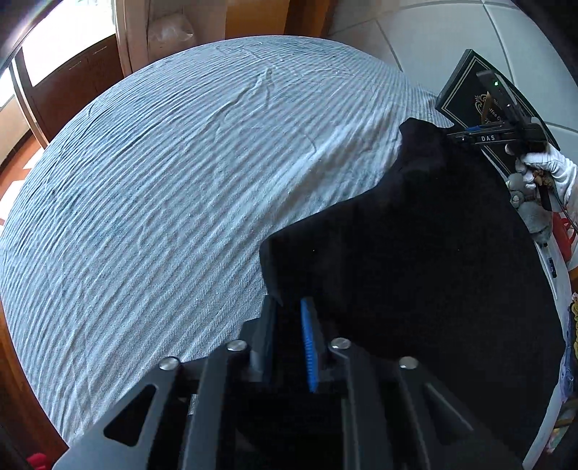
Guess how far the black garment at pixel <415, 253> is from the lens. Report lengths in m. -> It's 0.145 metres away.
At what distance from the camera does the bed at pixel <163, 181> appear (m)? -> The camera is 0.154 metres from the bed at pixel <163, 181>.
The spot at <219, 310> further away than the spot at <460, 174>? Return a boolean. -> False
